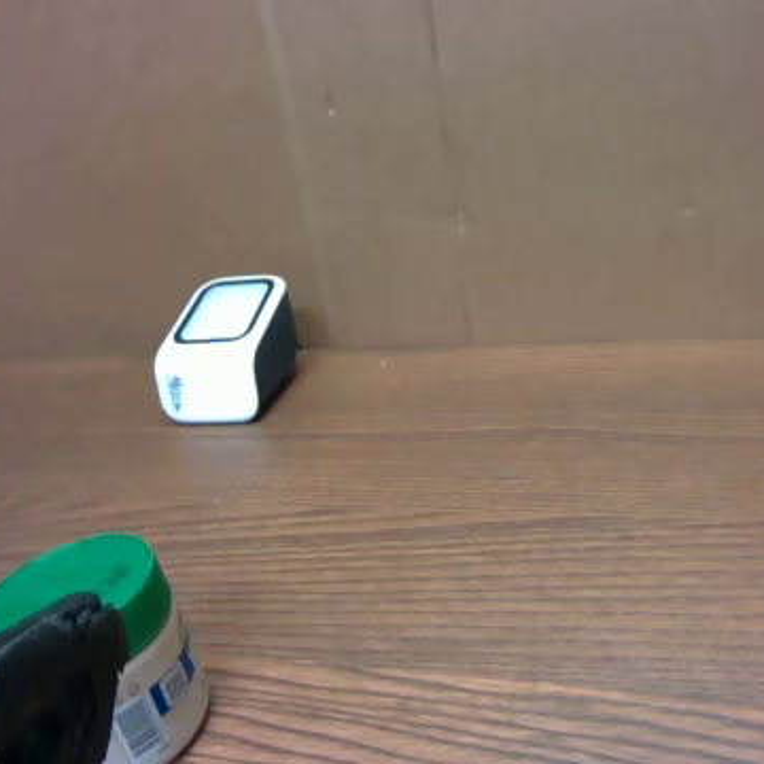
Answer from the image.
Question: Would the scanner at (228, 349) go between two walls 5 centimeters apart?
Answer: No.

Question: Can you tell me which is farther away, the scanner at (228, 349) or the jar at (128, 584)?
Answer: That would be the scanner.

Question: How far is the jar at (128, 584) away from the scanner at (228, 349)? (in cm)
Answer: It's about 31.4 centimeters.

